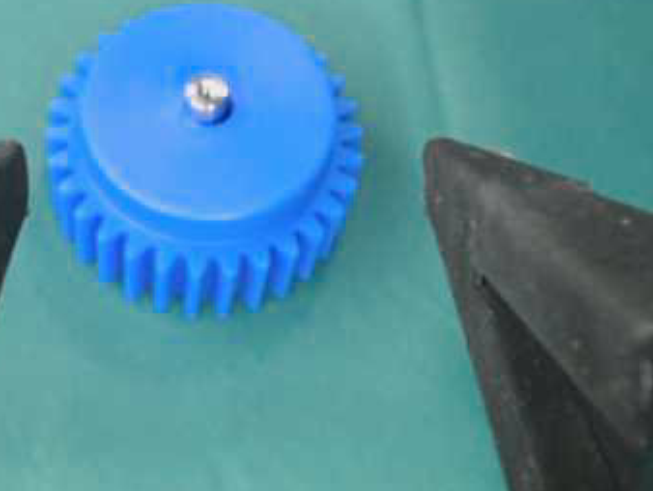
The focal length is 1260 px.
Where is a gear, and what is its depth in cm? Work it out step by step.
Position in the image: (209, 161)
Edge pixels: (49, 159), (362, 159)
Apparent size = 362 - 49 = 313 px
Actual size ≈ 9.0 cm
Distance from the camera = focal length · actual size / apparent size = 1260 · 9.0 / 313 = 36.2 cm
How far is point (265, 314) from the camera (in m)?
0.37
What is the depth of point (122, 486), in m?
0.34
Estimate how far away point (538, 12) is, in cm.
42.7
